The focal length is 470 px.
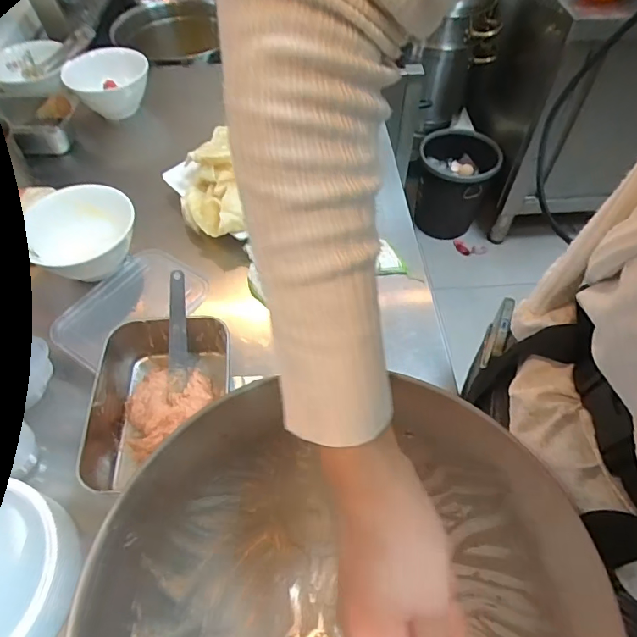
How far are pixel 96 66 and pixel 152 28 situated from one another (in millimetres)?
532

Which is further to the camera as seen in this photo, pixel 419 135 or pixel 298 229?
pixel 419 135

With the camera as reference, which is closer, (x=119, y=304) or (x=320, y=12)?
(x=320, y=12)

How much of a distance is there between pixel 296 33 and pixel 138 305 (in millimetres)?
526

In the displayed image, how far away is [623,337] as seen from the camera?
0.719 feet

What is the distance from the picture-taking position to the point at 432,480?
1.237ft

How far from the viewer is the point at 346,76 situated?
0.175m

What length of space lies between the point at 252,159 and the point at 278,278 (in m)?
0.047

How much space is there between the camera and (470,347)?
1536mm

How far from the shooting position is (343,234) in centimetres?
19.2

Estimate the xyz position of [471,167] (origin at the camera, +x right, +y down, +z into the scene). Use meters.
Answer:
(0.555, -0.549, 1.723)

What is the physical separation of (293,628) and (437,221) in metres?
1.470

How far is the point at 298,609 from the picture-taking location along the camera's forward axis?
1.340 ft

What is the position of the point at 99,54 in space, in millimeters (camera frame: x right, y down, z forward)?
(-417, -502, 903)

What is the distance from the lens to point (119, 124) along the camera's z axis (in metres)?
0.930

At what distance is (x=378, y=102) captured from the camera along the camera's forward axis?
18.8cm

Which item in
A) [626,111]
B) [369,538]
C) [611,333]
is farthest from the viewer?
[626,111]

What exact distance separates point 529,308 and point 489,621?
238 millimetres

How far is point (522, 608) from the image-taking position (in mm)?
323

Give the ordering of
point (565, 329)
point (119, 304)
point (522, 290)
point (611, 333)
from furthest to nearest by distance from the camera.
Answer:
1. point (522, 290)
2. point (119, 304)
3. point (565, 329)
4. point (611, 333)

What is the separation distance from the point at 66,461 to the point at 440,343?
1.533ft

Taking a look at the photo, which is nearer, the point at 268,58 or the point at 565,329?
the point at 268,58

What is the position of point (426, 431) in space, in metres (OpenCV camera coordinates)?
(0.079, 0.082, 0.345)
